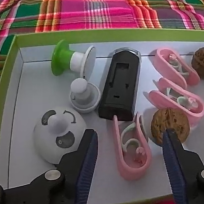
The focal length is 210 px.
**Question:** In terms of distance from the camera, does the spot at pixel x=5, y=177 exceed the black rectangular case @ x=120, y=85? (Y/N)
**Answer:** N

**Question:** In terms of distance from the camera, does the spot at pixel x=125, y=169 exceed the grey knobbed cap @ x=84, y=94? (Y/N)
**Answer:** N

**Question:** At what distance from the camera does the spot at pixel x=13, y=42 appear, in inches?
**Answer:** 6.6 in

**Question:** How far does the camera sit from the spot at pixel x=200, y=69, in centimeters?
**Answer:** 18.4 cm

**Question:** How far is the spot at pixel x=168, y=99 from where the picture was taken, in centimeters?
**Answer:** 15.8 cm

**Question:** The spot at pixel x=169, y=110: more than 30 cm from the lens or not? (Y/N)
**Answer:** N

